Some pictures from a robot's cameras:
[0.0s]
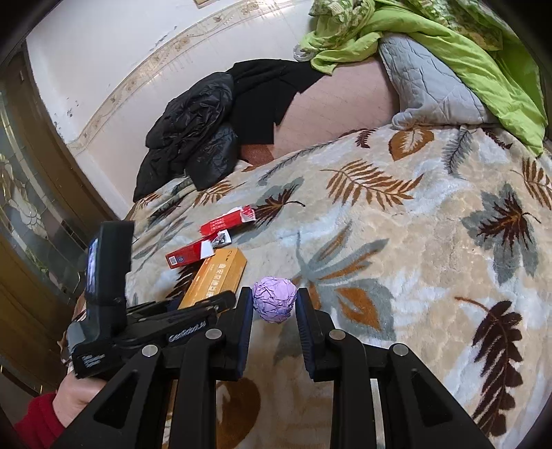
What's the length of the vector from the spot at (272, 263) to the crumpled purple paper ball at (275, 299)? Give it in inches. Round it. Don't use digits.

six inches

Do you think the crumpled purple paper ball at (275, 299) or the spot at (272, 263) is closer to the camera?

the crumpled purple paper ball at (275, 299)

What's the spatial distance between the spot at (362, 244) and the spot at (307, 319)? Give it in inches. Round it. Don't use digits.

six inches

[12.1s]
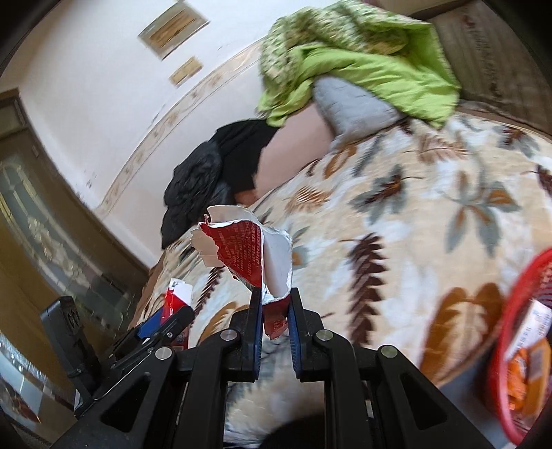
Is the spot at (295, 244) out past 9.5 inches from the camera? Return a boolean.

true

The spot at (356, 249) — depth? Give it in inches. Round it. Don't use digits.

twelve inches

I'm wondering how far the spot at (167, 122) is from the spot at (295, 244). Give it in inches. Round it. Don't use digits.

thirty-nine inches

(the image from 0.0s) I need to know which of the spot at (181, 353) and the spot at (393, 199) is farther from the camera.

the spot at (393, 199)

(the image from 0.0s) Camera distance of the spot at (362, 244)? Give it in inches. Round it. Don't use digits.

eight inches

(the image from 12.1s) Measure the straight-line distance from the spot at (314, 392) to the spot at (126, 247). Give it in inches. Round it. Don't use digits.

fifty-six inches

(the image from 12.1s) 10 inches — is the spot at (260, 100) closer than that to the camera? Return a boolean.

false

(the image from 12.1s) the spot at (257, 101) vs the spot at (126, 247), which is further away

the spot at (126, 247)

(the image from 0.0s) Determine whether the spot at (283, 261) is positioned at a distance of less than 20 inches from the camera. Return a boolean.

true

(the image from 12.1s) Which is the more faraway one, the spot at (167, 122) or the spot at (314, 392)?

the spot at (167, 122)

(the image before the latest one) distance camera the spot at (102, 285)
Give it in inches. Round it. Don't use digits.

four inches

